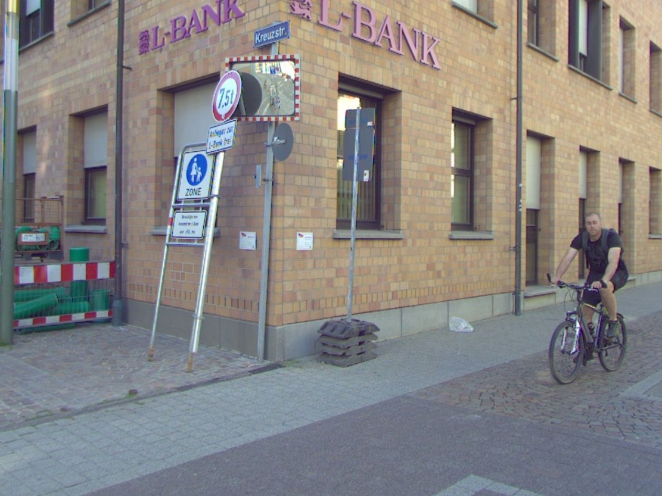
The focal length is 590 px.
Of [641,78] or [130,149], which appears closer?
[130,149]

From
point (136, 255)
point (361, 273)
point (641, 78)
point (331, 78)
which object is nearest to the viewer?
point (331, 78)

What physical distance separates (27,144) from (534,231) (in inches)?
452

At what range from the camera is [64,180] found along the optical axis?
10.5m

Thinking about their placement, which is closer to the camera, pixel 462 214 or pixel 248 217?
pixel 248 217

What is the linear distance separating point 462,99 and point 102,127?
21.1 ft

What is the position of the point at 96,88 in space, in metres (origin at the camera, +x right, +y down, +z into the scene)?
(-4.06, -2.65, 9.66)

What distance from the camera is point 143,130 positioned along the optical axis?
8.66m

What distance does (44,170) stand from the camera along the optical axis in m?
10.9

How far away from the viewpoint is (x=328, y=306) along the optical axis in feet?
25.6

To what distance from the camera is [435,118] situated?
9.64 m

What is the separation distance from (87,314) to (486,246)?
7101 mm

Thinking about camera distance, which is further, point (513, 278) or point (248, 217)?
point (513, 278)

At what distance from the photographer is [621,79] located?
18.2 metres

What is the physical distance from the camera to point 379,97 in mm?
9103

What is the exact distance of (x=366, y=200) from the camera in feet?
30.3

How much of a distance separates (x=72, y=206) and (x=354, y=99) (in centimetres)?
568

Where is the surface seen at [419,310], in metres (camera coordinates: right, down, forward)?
(1.37, 0.94, 9.51)

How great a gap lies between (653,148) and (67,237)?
18301 mm

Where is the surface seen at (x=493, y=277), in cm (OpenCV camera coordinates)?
(299, 51, 1143)

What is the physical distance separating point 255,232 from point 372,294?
86.3 inches

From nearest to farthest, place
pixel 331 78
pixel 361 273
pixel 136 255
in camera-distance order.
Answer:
pixel 331 78
pixel 361 273
pixel 136 255

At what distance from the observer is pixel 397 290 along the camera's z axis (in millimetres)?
8984
